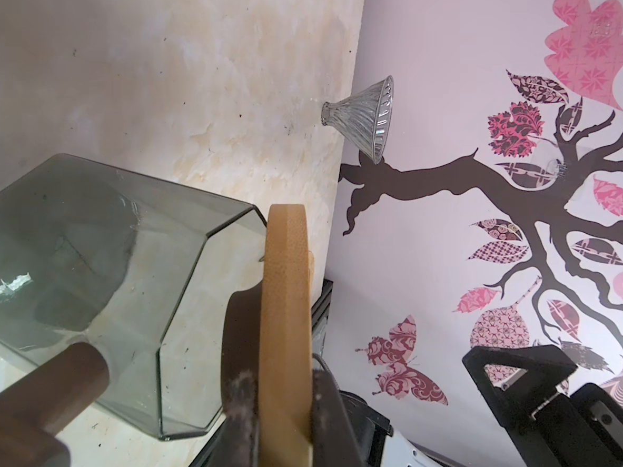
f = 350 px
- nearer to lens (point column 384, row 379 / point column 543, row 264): point column 543, row 264
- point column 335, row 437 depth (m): 0.07
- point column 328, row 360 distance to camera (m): 0.82
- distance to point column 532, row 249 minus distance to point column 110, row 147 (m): 0.47
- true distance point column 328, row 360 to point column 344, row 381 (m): 0.05
